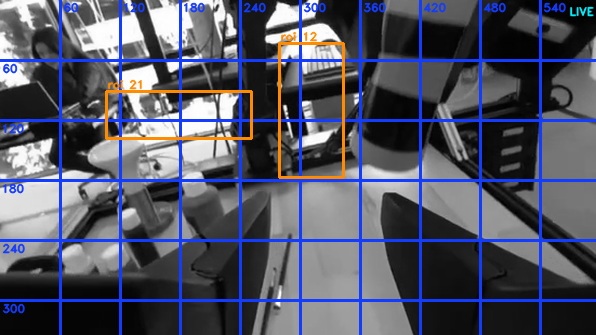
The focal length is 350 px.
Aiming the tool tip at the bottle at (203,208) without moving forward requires 5 inches left and 6 inches down.
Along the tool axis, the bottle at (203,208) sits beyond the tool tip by 11 inches.
